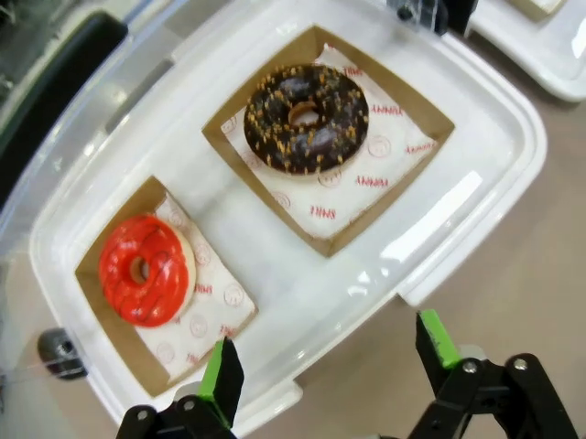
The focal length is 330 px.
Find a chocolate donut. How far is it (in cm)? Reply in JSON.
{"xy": [316, 146], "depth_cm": 22.9}
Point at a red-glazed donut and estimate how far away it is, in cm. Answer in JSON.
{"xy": [149, 296], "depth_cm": 23.7}
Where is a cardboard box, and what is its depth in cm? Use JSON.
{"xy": [306, 48], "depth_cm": 25.6}
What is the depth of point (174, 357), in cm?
24.0
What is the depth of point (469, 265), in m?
0.23
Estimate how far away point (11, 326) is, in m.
0.29
